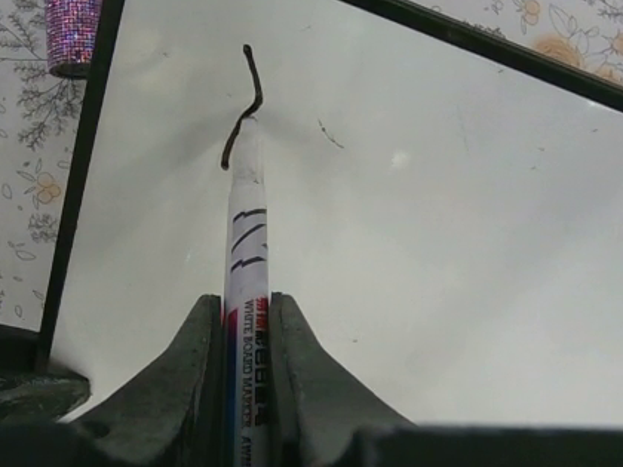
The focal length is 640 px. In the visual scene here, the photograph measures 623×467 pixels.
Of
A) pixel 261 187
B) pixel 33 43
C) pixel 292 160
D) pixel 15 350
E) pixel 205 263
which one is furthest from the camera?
pixel 33 43

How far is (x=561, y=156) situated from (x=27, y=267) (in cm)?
29.0

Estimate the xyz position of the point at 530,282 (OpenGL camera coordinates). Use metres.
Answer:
(0.071, -0.016, -0.219)

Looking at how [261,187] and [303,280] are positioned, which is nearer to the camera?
[261,187]

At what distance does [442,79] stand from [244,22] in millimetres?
56

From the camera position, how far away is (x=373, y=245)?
21.4 centimetres

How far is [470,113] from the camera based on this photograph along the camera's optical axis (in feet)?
0.601

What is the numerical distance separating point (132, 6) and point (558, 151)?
0.412 feet

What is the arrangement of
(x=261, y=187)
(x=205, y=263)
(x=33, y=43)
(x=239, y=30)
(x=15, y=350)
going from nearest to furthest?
(x=261, y=187)
(x=239, y=30)
(x=205, y=263)
(x=15, y=350)
(x=33, y=43)

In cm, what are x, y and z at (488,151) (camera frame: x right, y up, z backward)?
(5.0, 2.4, -19.0)

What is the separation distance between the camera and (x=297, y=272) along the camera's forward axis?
22.3 centimetres

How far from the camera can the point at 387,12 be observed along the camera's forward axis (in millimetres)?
167

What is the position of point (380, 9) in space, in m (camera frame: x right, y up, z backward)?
(0.017, 0.057, -0.166)

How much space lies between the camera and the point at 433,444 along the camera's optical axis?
1.29 inches

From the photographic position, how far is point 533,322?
9.05 inches

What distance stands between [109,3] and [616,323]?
0.629 feet

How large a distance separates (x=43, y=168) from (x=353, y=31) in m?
0.255

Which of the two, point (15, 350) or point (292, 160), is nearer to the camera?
point (292, 160)

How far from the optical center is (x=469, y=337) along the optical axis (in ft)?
0.776

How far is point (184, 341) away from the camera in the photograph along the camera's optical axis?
0.107 m

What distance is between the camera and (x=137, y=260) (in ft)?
0.739

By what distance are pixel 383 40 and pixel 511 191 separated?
0.062m

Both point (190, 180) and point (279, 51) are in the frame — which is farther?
point (190, 180)
